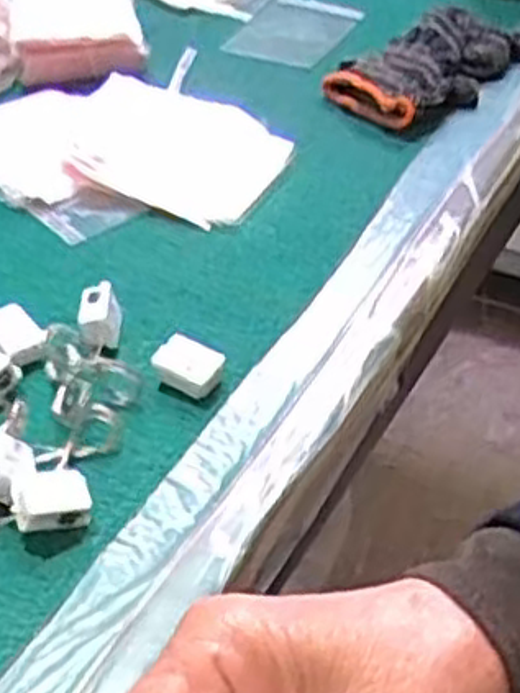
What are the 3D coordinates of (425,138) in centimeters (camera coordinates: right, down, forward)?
(9.6, -12.0, 61.0)

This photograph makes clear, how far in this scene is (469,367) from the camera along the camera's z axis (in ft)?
4.350

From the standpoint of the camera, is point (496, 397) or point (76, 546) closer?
point (76, 546)

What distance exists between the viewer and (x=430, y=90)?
0.618 metres

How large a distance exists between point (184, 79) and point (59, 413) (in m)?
0.298

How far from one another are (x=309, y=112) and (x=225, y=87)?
71 mm

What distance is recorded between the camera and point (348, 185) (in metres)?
0.576

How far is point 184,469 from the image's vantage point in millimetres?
426

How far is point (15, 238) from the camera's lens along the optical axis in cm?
55.0

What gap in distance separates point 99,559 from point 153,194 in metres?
0.234

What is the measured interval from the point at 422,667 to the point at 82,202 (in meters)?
0.389

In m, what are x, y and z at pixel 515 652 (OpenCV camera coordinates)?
(0.061, 0.073, 0.241)

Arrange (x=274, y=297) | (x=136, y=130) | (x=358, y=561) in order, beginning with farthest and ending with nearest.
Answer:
(x=358, y=561)
(x=136, y=130)
(x=274, y=297)

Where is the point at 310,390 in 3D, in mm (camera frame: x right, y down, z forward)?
(22, 20, 456)

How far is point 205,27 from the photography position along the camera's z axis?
0.715m

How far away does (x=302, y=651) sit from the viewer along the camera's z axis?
23.6 cm

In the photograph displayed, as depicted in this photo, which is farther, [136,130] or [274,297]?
[136,130]

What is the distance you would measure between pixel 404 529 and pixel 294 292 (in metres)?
0.712

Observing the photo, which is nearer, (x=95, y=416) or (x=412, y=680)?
(x=412, y=680)

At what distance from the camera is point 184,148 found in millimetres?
582

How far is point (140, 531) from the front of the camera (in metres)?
0.403

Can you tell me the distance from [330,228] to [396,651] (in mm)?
337

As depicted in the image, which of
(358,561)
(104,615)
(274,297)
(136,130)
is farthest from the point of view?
(358,561)
